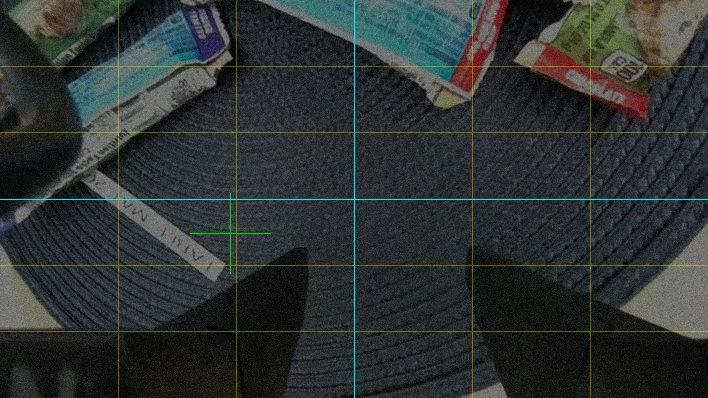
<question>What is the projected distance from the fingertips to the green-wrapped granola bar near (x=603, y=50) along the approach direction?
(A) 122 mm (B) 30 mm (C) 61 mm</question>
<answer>(B) 30 mm</answer>
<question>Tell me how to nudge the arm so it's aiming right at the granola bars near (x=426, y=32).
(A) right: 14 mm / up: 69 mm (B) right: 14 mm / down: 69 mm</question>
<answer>(A) right: 14 mm / up: 69 mm</answer>
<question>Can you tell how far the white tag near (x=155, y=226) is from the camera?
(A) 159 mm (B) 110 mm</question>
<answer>(A) 159 mm</answer>
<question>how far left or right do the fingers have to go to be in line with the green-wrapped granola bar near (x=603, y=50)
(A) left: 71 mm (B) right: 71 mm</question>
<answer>(B) right: 71 mm</answer>
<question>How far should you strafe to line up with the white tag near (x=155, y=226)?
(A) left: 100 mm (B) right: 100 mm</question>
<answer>(A) left: 100 mm</answer>
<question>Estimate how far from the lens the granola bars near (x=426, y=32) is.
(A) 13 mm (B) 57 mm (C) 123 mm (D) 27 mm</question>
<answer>(C) 123 mm</answer>
